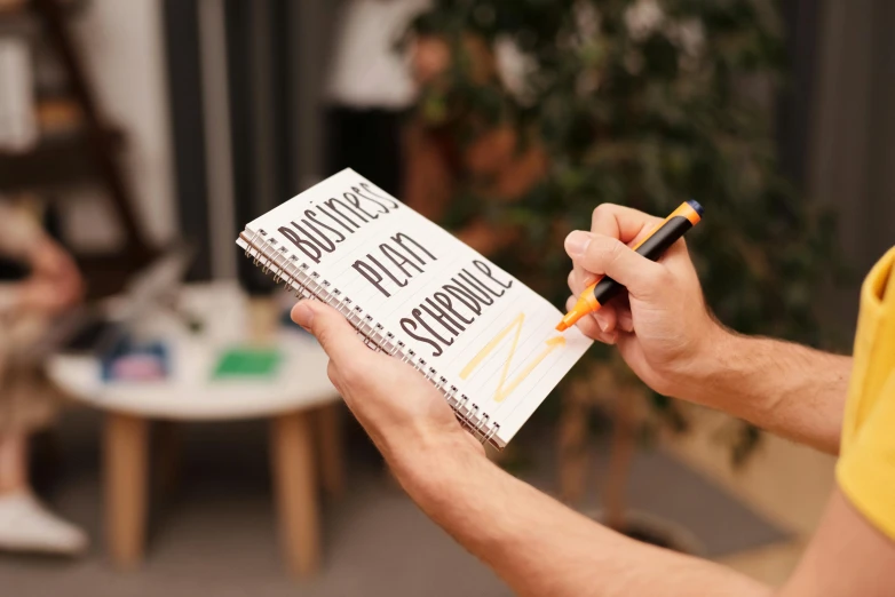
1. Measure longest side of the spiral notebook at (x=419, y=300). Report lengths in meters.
Around 0.198 m.
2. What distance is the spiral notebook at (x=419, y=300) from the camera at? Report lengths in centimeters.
Around 80.9 cm.
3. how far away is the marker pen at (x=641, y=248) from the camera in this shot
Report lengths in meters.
Around 0.835 m.
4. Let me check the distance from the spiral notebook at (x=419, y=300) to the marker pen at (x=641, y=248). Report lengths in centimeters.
Around 14.4 cm.
